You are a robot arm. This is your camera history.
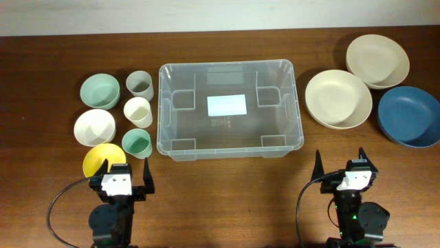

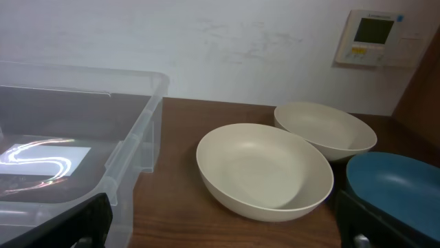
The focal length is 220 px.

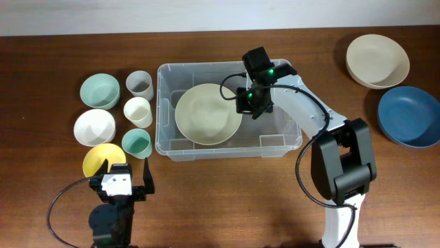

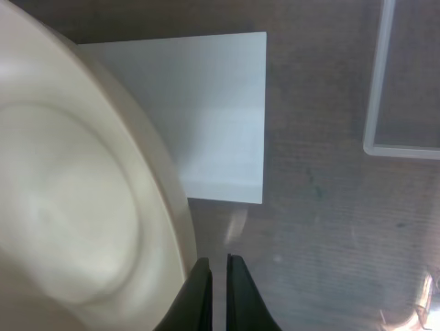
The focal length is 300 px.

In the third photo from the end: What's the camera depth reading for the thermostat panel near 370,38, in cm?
Roughly 53.1 cm.

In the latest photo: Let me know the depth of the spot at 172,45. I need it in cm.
Roughly 13.1 cm.

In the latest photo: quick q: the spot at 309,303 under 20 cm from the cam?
Yep.

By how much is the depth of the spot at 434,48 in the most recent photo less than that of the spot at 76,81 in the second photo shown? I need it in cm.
24.1 cm.

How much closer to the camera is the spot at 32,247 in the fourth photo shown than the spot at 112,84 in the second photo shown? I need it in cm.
18.4 cm.

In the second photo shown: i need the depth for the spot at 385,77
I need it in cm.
Roughly 59.0 cm.

